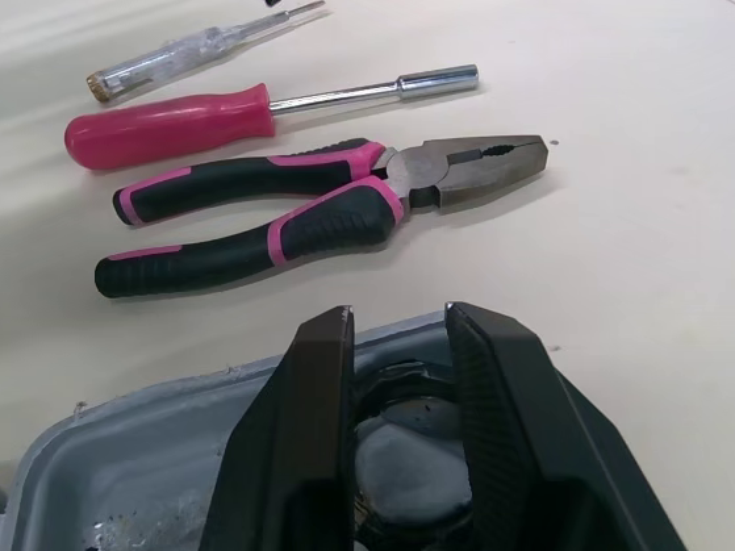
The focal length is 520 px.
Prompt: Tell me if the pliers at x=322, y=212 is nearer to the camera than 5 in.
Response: No

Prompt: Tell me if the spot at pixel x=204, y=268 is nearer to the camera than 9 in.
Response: Yes

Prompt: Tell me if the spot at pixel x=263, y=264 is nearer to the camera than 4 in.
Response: No

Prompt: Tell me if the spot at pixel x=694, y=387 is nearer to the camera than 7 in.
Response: Yes

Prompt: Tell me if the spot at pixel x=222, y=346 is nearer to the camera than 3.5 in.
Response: No

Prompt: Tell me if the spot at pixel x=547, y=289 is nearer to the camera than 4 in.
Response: No

